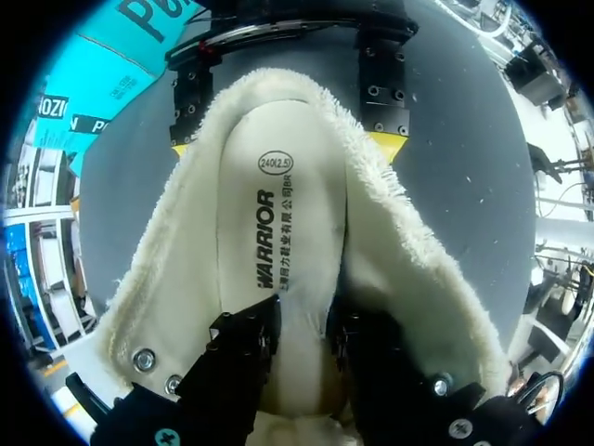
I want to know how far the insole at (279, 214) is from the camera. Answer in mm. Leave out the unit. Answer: 92
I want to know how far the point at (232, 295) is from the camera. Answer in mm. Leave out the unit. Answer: 98
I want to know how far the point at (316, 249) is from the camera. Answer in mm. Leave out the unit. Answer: 91
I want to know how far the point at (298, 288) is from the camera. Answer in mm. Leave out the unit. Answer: 94
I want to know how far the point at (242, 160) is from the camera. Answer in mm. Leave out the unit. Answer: 90
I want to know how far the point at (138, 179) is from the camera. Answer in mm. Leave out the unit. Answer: 135
